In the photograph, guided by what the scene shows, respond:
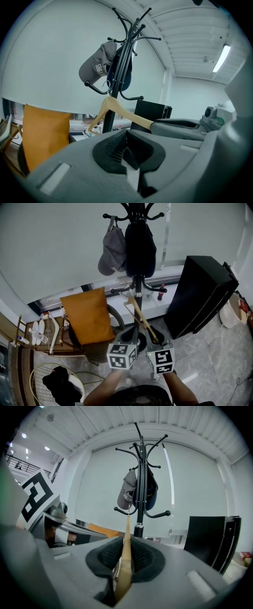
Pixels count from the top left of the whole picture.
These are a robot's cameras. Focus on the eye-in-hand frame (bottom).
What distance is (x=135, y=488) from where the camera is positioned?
1.166ft

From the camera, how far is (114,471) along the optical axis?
90.4 cm

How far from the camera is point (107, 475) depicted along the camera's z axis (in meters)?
0.934

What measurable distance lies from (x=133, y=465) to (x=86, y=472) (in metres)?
1.073

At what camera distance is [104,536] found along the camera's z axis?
0.120 meters

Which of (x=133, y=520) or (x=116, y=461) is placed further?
(x=116, y=461)

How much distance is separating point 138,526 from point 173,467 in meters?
1.053

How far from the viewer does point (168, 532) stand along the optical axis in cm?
63.2

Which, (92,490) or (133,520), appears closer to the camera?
(133,520)

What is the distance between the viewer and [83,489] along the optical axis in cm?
104.8

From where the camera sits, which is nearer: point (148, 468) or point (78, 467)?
point (148, 468)

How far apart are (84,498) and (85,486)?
0.248 meters

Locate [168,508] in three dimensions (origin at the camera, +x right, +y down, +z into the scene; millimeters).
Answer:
(519, 23, 664)

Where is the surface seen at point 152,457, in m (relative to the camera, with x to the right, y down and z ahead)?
(0.421, -0.818, 0.774)

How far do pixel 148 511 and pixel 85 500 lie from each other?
1.109 m

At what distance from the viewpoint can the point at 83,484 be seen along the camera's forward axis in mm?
1067

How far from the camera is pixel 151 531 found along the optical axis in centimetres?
68.6
